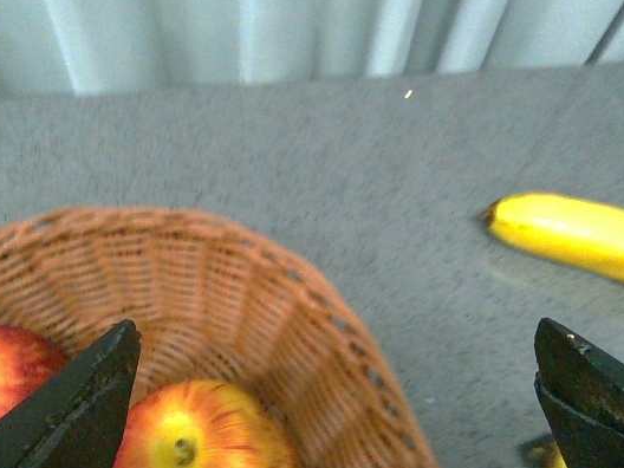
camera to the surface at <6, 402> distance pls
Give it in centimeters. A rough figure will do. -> 16 cm
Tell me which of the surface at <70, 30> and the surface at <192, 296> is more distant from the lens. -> The surface at <70, 30>
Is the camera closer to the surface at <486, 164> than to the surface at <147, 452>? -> No
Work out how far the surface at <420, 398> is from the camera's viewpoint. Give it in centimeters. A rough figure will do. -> 26 cm
